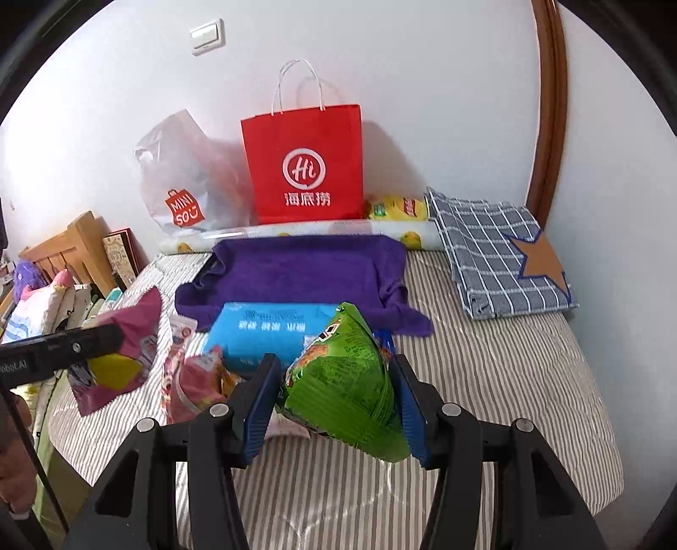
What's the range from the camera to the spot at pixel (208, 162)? 0.442 metres
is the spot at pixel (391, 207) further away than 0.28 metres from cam yep
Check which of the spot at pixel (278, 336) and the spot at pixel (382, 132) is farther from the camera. the spot at pixel (382, 132)
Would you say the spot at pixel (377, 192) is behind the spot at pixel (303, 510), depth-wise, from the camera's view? yep
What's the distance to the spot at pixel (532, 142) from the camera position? 0.421 metres
